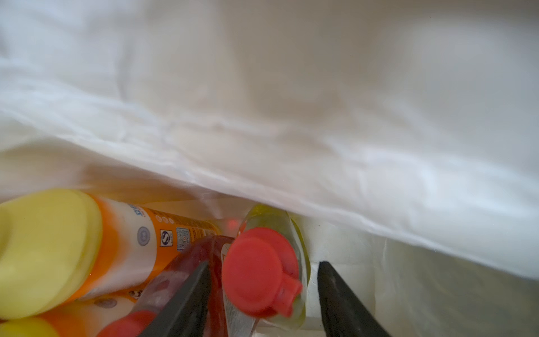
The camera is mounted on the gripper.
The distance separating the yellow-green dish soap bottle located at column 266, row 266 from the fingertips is 1.3 in.
